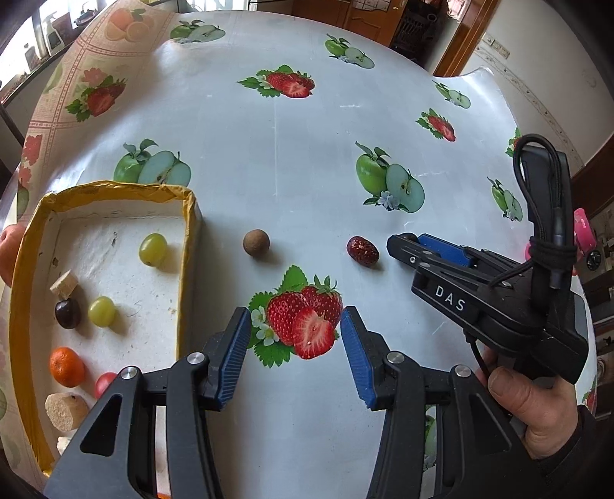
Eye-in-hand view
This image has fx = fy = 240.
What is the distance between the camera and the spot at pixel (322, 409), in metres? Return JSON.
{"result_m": 0.151}
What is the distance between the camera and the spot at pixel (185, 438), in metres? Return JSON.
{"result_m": 0.042}
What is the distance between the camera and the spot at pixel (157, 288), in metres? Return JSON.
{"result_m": 0.166}
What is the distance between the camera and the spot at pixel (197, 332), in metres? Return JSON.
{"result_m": 0.162}
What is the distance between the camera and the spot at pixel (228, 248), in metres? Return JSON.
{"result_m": 0.190}
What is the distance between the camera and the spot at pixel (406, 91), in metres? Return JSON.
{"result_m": 0.302}
